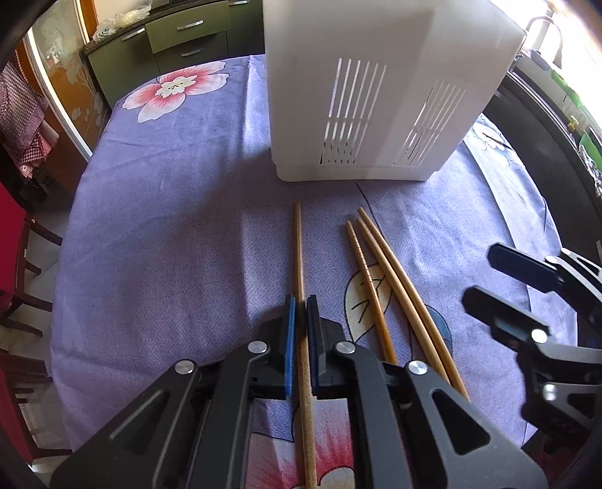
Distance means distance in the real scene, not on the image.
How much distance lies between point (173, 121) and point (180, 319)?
0.197m

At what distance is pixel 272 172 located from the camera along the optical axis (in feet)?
0.536

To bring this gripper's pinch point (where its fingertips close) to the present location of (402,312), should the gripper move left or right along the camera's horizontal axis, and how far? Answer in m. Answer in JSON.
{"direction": "right", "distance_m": 0.063}

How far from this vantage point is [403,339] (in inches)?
4.79

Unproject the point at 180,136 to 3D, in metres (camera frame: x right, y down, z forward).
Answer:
(-0.112, -0.104, 0.180)

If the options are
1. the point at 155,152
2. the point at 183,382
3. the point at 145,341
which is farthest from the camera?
the point at 155,152

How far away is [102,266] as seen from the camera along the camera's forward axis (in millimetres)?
127

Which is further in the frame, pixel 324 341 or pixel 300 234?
pixel 300 234

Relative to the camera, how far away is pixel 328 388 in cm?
6.4

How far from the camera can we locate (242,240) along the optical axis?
5.53 inches

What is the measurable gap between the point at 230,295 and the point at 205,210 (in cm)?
6.2

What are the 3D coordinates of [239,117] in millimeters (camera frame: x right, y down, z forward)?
(-56, -122, 189)

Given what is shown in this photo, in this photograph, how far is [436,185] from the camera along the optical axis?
0.566 ft

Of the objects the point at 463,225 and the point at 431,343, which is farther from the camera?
the point at 463,225

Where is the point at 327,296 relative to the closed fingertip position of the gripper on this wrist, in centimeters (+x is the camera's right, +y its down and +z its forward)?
(1.7, -0.6, 0.0)

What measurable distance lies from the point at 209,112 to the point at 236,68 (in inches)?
4.58

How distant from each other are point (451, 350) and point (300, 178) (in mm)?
159

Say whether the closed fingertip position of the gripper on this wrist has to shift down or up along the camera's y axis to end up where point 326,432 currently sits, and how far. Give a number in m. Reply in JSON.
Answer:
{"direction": "down", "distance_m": 0.070}

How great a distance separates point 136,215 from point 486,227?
29.5cm

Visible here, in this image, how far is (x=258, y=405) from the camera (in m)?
0.103

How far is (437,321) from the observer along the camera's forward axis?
0.414 ft

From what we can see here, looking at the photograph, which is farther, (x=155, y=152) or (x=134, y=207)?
(x=155, y=152)

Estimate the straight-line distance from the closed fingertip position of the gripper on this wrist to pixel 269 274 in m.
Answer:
0.026

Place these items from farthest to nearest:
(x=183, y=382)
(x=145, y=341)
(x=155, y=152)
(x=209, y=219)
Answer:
(x=155, y=152), (x=209, y=219), (x=145, y=341), (x=183, y=382)

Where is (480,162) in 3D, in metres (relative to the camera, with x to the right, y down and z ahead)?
(0.213, -0.099, 0.196)

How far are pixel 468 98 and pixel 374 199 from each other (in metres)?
0.100

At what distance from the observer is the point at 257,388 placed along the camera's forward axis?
64mm
